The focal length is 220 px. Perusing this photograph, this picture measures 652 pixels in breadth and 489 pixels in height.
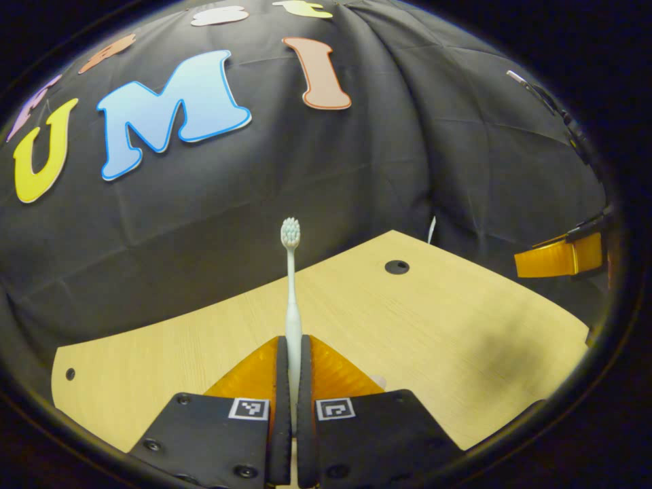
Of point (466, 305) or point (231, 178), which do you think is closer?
point (466, 305)

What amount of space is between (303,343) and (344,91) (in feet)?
2.516

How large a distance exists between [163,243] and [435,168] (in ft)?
3.177

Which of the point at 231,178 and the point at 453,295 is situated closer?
the point at 453,295

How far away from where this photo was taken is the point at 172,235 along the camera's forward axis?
1.337 feet

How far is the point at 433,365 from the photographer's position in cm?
23.7

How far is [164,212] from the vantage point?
38.4 centimetres

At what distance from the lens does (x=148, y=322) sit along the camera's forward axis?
0.397 m

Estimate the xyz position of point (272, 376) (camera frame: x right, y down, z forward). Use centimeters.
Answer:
(-2.3, 7.4, 8.5)

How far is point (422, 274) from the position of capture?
44.4cm

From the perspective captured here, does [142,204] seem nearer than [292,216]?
Yes

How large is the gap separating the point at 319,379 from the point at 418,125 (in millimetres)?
993

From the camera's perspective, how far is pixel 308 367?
0.097 meters

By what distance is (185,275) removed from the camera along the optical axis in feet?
1.462

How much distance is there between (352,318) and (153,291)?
0.480 meters

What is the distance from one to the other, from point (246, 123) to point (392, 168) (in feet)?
1.722

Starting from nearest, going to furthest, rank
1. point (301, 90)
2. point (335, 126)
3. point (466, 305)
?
point (466, 305), point (301, 90), point (335, 126)

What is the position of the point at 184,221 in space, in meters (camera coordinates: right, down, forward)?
(-0.324, -0.062, 0.417)

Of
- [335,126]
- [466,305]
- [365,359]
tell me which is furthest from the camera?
[335,126]

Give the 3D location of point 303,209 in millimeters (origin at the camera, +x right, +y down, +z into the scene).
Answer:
(-61, -109, 581)

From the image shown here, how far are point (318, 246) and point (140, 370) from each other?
585mm

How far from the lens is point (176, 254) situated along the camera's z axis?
1.388ft

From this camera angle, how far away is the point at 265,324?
0.359 m
